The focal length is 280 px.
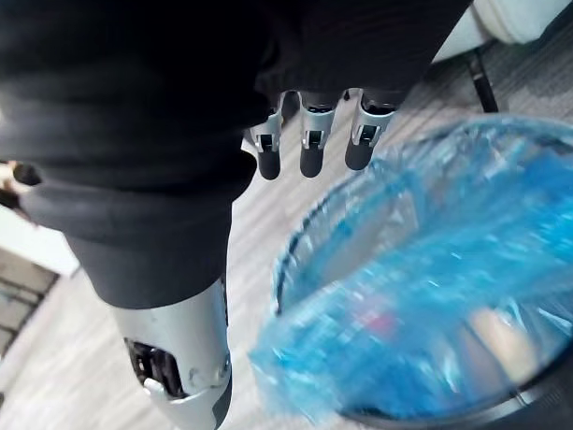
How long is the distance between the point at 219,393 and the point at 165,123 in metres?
0.069

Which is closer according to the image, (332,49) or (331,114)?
(332,49)

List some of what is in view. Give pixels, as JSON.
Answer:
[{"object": "small bin", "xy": [434, 419]}]

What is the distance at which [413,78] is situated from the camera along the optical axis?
0.282ft

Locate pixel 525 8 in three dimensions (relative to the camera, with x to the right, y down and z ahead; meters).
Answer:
(0.299, -0.258, 0.360)

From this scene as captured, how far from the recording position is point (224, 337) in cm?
7.5

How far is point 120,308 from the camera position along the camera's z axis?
6.0cm

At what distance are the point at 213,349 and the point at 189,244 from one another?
0.032 metres

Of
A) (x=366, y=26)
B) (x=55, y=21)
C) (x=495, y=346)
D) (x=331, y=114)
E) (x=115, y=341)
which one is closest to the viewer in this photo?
(x=55, y=21)

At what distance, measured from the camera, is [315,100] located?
0.140 meters

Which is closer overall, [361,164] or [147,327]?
[147,327]

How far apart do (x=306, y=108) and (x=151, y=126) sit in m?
0.129

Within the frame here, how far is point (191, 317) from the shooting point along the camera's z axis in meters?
0.064

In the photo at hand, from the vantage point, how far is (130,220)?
46 mm

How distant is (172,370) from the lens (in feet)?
0.212

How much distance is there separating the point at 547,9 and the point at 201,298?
554 mm

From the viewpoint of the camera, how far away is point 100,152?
40mm

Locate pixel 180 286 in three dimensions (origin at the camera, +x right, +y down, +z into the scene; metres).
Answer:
(-0.023, 0.016, 0.060)
